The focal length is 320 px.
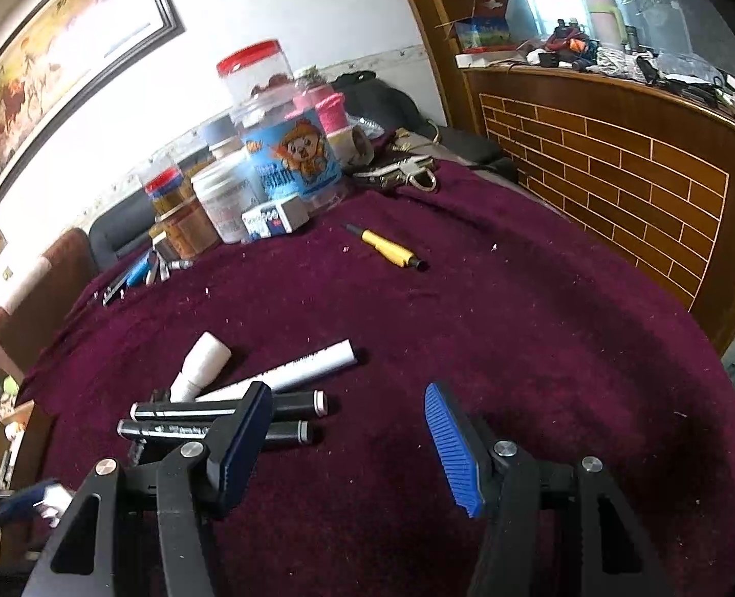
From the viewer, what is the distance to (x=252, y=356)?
0.226 metres

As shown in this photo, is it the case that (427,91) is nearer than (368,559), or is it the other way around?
(368,559)

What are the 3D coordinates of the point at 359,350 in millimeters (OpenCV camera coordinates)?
(-5, 34, 203)

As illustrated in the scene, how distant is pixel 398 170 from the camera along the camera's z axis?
330 mm

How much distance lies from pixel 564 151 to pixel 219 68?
845 mm

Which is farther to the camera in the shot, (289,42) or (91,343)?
(289,42)

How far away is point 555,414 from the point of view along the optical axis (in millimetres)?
130

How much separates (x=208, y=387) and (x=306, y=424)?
104 mm

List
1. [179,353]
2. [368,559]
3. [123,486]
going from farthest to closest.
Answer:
[179,353], [368,559], [123,486]

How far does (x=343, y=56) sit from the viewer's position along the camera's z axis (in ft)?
4.155

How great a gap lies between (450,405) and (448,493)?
2.35 inches

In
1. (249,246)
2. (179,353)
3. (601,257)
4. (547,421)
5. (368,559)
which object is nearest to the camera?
(368,559)

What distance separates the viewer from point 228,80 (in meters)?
0.279

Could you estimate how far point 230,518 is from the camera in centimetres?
13.1

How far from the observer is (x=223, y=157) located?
39.1cm

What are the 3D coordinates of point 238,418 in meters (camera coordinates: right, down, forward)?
(-0.039, 0.037, 0.086)

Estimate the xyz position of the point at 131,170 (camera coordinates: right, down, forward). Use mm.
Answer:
(-1283, -723, 1275)

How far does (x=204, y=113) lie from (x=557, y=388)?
1755mm

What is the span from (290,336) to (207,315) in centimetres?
12.0

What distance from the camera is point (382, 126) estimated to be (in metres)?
1.256

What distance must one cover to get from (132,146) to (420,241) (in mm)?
1781

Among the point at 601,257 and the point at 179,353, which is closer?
the point at 601,257

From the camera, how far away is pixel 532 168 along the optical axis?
2.893ft
